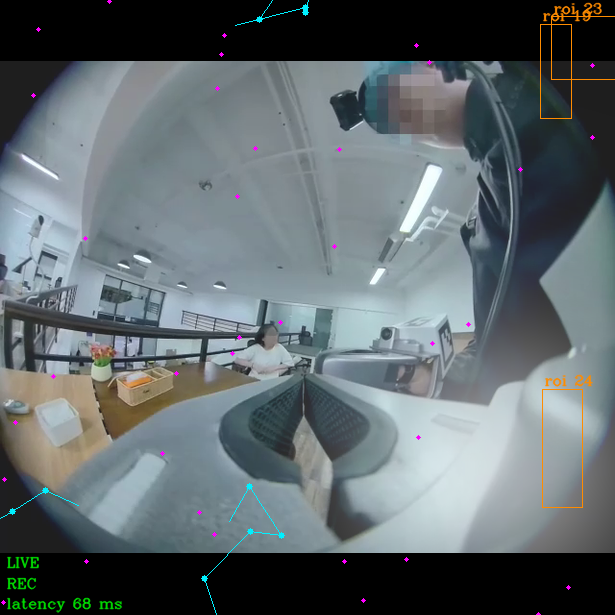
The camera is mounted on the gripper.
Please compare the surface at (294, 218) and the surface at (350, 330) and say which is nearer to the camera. the surface at (294, 218)
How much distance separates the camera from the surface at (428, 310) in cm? 365 cm
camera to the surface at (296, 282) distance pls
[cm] 608 cm
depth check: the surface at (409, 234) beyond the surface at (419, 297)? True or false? false
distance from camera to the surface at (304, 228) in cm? 343 cm
